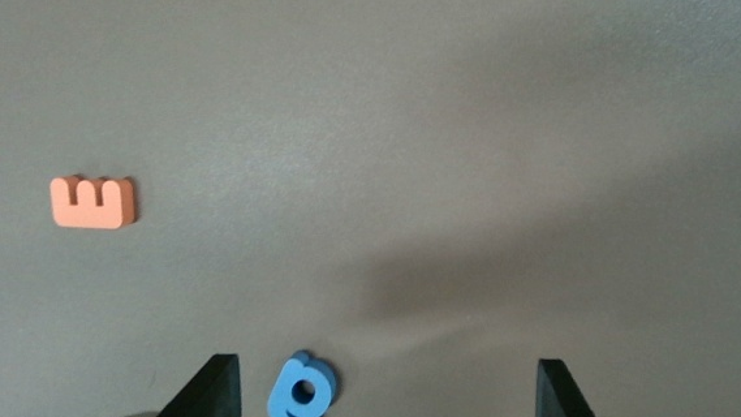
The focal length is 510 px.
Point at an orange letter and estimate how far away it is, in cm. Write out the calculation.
Pixel: (93, 201)
Edges: (51, 202), (136, 202)
Span in pixels = 136 - 51 = 85 px
Physical span ≈ 3.4 cm
Depth = focal length · physical span / span in pixels = 510 · 3.4 / 85 = 20.4 cm
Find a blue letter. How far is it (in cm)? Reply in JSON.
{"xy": [302, 391], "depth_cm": 21.2}
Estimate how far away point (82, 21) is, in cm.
20.0
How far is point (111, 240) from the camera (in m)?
0.214
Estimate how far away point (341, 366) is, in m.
0.211
